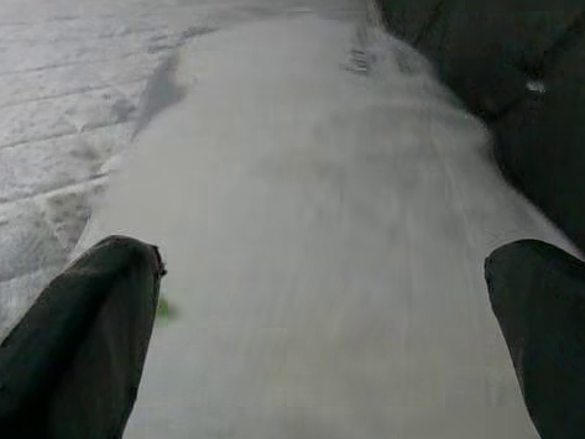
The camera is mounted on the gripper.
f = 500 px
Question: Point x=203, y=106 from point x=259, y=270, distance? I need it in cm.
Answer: 16.7

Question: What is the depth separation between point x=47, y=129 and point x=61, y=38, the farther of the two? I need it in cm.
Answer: 21.7

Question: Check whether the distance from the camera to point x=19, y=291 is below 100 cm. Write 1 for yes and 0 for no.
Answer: 1

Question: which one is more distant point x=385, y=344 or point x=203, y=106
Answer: point x=203, y=106

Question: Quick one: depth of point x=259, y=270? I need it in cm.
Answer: 23.9

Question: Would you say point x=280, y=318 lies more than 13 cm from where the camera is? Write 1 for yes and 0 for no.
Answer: 1

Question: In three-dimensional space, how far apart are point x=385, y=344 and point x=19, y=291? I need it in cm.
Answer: 33.7

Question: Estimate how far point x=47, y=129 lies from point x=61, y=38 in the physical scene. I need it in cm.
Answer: 29.8

